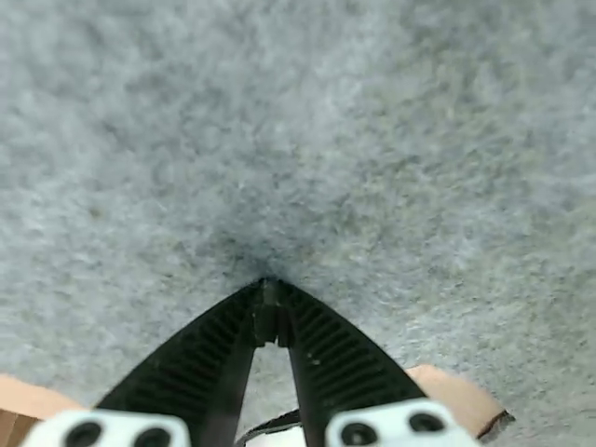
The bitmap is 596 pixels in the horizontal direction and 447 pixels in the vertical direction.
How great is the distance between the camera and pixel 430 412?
0.076 meters

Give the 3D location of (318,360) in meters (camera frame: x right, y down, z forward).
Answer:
(0.007, 0.031, 0.093)

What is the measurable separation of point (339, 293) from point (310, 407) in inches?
2.32

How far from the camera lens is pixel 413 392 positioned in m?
0.083

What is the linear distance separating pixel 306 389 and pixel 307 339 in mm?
15

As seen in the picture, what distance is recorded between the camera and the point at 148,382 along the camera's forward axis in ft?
0.283

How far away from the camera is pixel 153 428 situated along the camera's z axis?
0.072 meters

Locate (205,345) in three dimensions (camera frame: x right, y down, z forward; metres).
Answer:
(-0.019, 0.029, 0.097)

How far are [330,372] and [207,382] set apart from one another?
0.084 feet

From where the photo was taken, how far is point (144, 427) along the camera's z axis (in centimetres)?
7.2

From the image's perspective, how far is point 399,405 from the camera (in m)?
0.078

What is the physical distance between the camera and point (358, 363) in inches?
3.60

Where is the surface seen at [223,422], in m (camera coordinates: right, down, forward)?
(-0.014, 0.043, 0.091)

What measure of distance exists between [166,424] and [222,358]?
24 mm

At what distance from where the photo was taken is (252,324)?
115 millimetres

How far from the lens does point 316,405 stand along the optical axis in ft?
0.268
